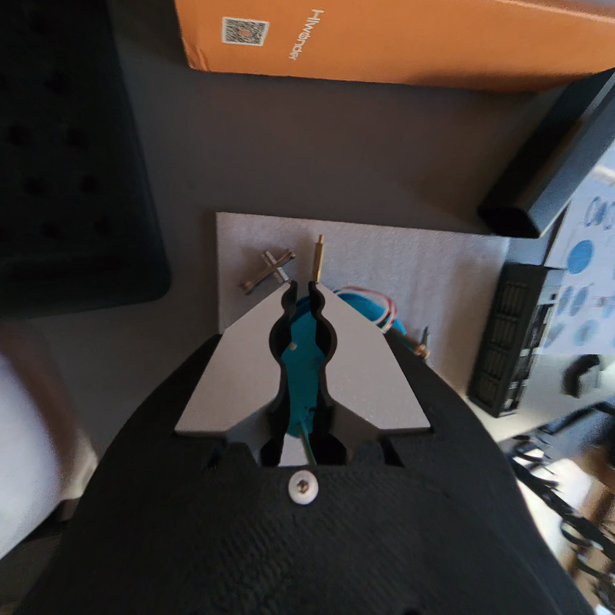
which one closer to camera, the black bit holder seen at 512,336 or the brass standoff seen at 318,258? The nearer one is the brass standoff.
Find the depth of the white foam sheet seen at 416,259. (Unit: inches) Depth: 9.2 inches.
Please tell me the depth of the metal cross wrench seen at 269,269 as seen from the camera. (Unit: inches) It's 7.4 inches away.
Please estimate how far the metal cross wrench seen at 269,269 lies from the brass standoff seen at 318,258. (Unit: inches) It's about 1.5 inches.
